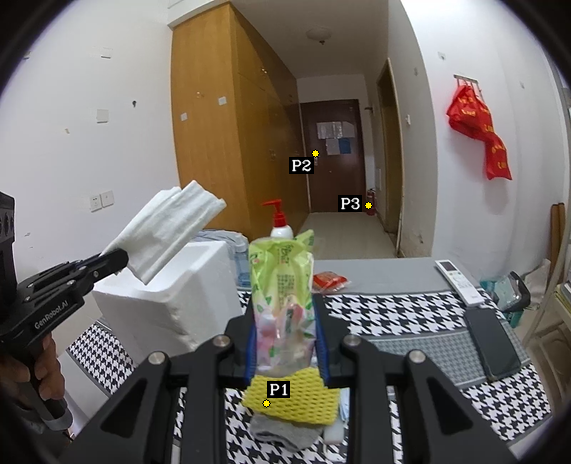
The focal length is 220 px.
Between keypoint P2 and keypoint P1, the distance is 385.4cm.
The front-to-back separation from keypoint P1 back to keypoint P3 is 331.1cm.
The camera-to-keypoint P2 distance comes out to 358.9cm.
